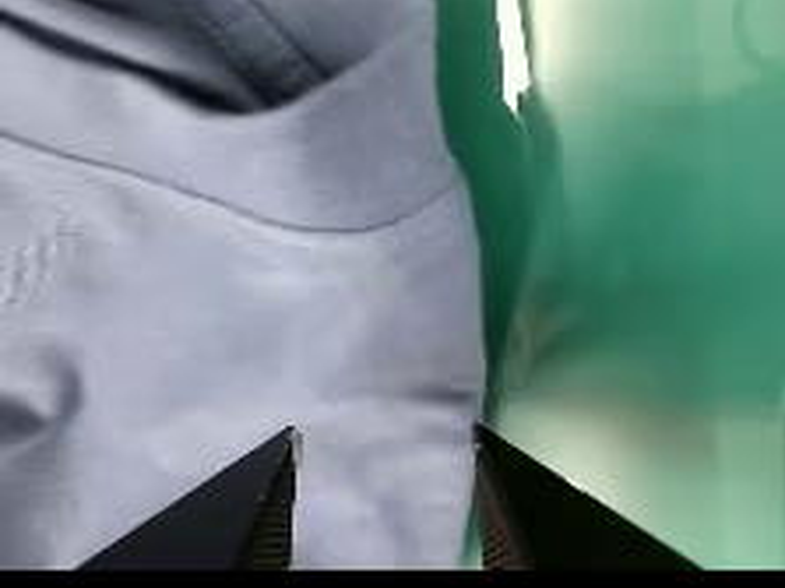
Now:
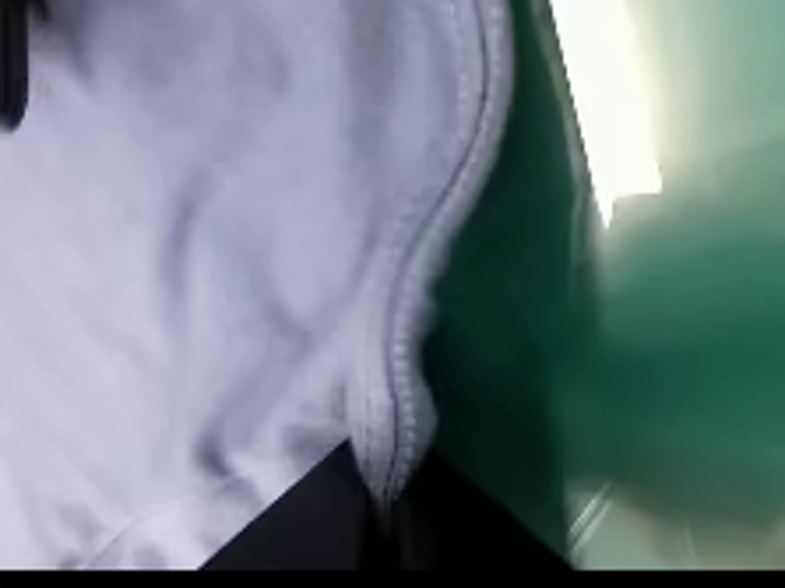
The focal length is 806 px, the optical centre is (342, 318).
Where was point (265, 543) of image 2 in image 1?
on the gripper
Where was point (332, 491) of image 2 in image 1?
on the gripper
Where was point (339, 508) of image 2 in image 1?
on the gripper
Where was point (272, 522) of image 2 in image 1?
on the gripper
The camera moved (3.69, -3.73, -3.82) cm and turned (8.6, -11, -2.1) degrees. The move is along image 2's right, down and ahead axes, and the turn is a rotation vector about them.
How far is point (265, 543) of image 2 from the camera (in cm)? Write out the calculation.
Match in image 1: it moves with the camera, so can't triangulate
Estimated depth: about 11.2 cm
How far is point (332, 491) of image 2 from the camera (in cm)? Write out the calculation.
Match in image 1: it moves with the camera, so can't triangulate
Estimated depth: about 12.9 cm
